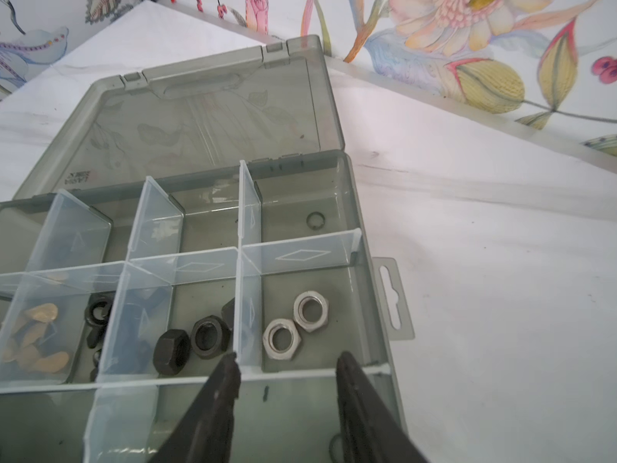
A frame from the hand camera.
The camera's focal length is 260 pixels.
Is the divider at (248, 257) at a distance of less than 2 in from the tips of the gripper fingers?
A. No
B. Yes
A. No

